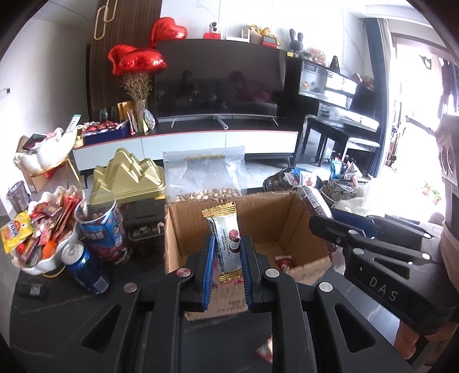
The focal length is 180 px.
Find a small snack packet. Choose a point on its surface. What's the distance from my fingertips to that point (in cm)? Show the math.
Where the fingertips would meet: pixel (226, 241), depth ≈ 13.1 cm
Small snack packet: pixel (222, 217), depth ≈ 13.2 cm
Ahead = object depth - fingertip depth = 13.2 - 13.1 = 0.1 cm
Right of the fingertips ≈ -0.3 cm
Down from the fingertips ≈ -1.8 cm
Straight-line distance = √(ahead² + right² + down²) = √(0.1² + (-0.3)² + (-1.8)²) = 1.8 cm
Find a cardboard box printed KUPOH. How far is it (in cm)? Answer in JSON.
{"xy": [276, 219], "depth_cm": 34.4}
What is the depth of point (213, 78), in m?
1.259
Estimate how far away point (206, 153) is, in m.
0.411
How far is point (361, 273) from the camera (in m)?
0.064
